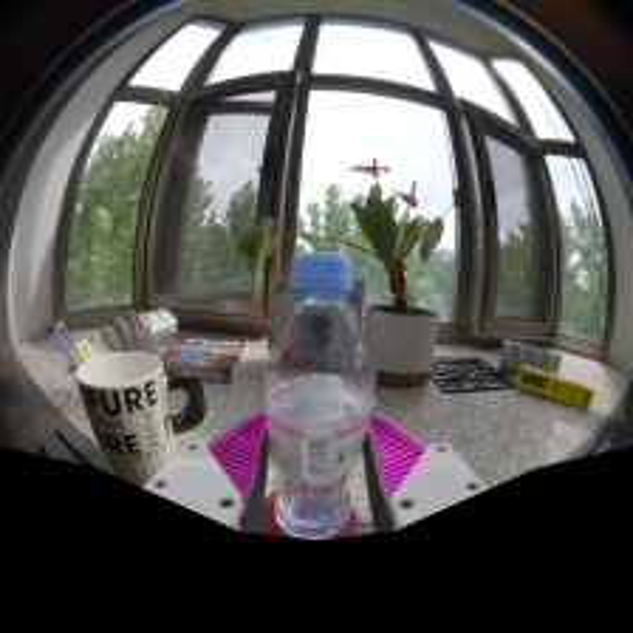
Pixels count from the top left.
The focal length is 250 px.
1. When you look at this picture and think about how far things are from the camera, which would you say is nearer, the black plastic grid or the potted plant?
potted plant
